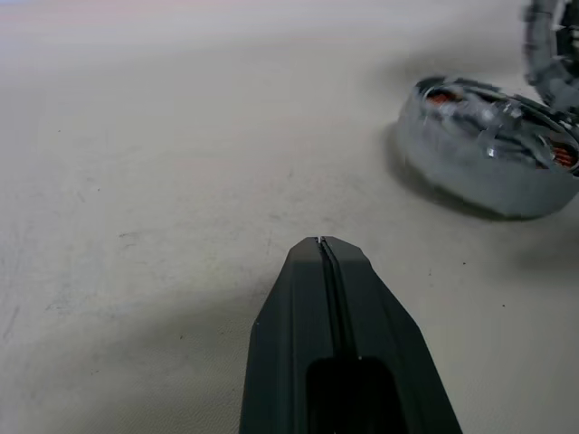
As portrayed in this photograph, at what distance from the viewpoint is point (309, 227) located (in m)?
0.160

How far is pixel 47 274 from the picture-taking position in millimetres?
143

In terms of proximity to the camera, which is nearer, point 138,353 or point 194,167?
point 138,353

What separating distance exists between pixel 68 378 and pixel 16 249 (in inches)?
2.87

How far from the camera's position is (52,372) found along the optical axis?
0.113 metres

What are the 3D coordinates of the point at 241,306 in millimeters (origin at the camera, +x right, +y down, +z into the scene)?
(-17, 32, 131)

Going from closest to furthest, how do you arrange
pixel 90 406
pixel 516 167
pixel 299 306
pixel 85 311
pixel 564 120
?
pixel 299 306, pixel 90 406, pixel 85 311, pixel 516 167, pixel 564 120

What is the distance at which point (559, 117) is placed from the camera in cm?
17.2

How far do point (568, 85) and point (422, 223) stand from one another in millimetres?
98

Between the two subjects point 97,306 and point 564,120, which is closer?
point 97,306

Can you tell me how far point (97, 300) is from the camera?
0.437ft

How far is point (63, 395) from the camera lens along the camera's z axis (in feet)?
0.355

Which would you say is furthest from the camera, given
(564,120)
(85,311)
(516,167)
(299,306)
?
(564,120)

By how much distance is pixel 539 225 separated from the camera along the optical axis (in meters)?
0.161

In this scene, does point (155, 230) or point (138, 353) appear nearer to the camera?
point (138, 353)

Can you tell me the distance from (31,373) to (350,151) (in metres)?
0.173

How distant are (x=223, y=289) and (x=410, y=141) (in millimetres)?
116

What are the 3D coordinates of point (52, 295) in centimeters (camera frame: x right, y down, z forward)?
(-8.9, 2.9, 13.5)

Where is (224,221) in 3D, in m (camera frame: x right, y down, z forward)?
(-0.029, 0.001, 0.165)

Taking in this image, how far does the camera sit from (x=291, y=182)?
7.29 inches

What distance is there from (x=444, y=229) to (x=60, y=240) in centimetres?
16.9

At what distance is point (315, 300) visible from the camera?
6.7 cm

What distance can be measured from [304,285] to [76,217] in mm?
142
